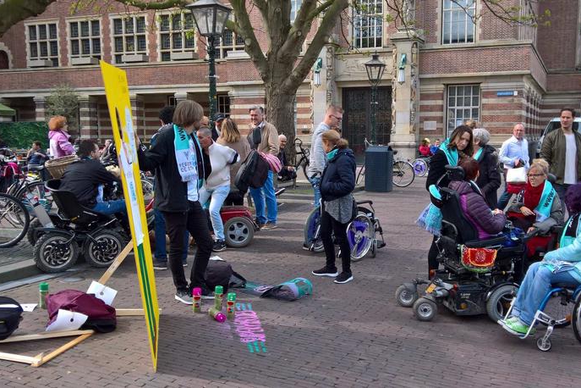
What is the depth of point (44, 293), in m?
5.348
